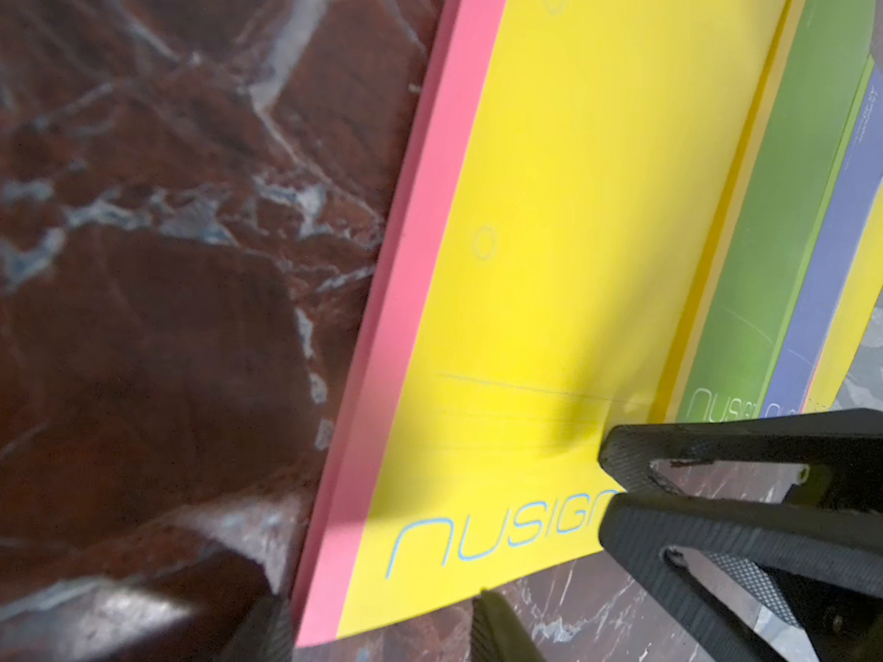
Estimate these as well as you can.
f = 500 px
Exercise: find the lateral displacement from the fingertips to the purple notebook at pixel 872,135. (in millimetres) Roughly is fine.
right by 305 millimeters
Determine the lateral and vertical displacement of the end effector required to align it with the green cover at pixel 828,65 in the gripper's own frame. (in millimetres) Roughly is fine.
right by 197 millimeters / up by 90 millimeters
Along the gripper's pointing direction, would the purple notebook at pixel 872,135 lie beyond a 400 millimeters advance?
no
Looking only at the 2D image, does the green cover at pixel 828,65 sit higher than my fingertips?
yes
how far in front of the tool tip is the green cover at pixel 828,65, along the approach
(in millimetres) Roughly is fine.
approximately 183 millimeters
